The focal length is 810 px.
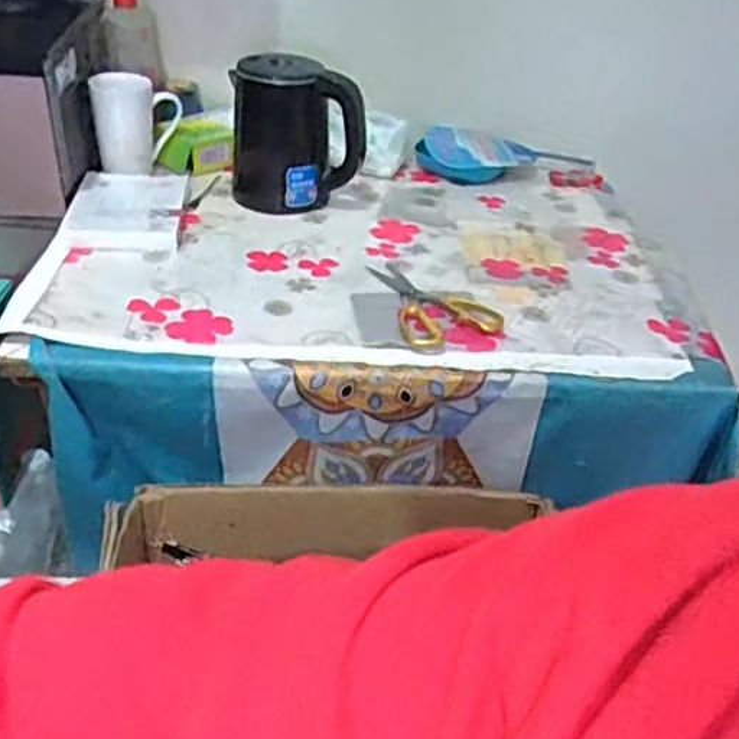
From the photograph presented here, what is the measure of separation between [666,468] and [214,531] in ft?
1.591

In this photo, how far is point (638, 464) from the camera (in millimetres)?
858

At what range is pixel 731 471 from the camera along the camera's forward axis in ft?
2.889

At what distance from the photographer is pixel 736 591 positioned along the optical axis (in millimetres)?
214

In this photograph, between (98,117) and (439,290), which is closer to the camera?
(439,290)

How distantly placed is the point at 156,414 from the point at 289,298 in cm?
19.4

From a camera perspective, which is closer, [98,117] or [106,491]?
[106,491]

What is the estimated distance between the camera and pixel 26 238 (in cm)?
97.4

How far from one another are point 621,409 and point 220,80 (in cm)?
77.3

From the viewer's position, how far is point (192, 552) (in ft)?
2.717

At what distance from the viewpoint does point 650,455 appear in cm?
85.3

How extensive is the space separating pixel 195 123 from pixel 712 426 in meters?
0.776

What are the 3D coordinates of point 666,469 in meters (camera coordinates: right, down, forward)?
(0.322, 0.109, 0.874)

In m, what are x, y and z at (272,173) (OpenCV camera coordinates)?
(-0.122, -0.245, 1.032)

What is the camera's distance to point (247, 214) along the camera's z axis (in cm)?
102.8

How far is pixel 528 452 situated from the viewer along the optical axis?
2.770 ft

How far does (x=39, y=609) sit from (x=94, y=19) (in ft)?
3.036

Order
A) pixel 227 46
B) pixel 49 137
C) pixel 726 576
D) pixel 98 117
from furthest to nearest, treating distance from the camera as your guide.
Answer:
pixel 227 46 → pixel 98 117 → pixel 49 137 → pixel 726 576

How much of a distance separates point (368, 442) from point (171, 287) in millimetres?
271

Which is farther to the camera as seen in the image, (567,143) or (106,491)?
(567,143)

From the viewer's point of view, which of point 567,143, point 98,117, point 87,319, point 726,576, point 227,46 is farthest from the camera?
point 567,143

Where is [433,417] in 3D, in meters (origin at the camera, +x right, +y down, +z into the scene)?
(0.064, 0.048, 0.812)

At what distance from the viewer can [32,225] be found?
3.152 ft
